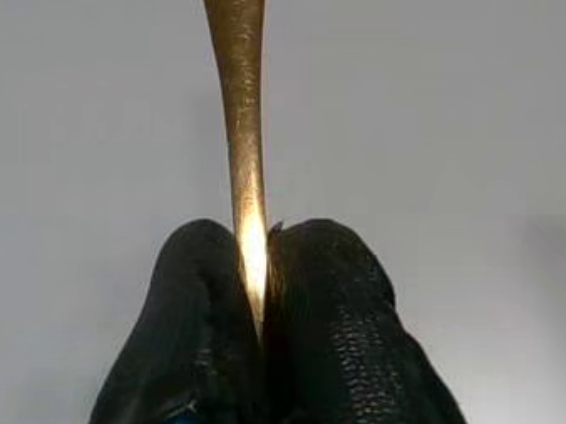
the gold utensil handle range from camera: 11.2 cm
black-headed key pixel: Not in this picture
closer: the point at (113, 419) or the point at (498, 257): The point at (113, 419)
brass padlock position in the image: No brass padlock in view
